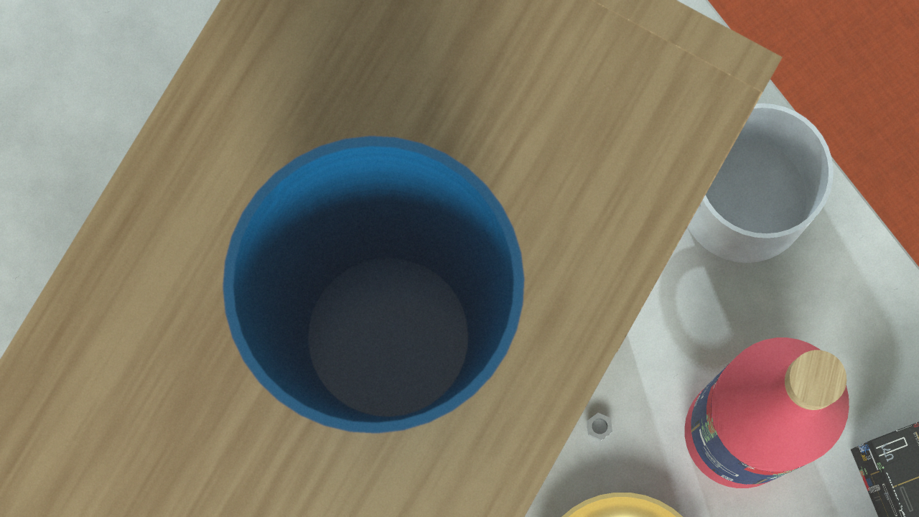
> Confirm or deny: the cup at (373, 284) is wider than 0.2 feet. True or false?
true
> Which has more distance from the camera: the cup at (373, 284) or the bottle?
the bottle
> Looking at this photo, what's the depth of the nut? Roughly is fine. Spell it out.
four feet
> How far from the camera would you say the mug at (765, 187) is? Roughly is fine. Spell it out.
five feet
